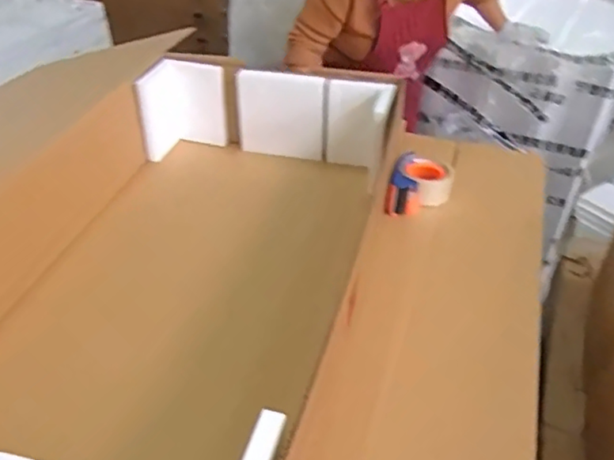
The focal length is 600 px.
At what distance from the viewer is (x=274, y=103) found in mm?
1163

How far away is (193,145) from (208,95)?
0.108 metres

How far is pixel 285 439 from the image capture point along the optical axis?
0.488 metres

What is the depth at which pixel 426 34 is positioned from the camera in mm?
1513

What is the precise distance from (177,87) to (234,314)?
0.577 metres

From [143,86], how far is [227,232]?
381mm

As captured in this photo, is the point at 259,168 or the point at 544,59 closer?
the point at 259,168

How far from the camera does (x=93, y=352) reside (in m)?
0.760

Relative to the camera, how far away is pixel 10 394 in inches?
28.54

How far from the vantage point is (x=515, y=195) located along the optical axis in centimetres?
116.3

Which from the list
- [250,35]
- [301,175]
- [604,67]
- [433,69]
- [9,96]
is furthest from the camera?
[250,35]

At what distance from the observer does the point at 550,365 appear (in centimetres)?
96.1

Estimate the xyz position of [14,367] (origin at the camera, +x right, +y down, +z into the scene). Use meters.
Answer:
(-0.364, 0.171, 0.746)

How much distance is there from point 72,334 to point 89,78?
795 millimetres

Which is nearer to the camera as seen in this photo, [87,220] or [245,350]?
[245,350]

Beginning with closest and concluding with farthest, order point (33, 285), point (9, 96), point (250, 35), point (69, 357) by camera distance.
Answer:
point (69, 357) < point (33, 285) < point (9, 96) < point (250, 35)

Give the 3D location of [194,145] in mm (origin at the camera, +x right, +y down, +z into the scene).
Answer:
(-237, -179, 1266)

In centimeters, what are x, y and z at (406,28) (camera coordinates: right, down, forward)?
(24.1, -49.2, 147.4)

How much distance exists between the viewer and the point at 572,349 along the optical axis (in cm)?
96.9

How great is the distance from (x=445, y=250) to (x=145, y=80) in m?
0.650

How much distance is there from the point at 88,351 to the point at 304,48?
998 millimetres

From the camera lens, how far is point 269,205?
3.567ft

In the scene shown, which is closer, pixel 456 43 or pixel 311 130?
pixel 311 130
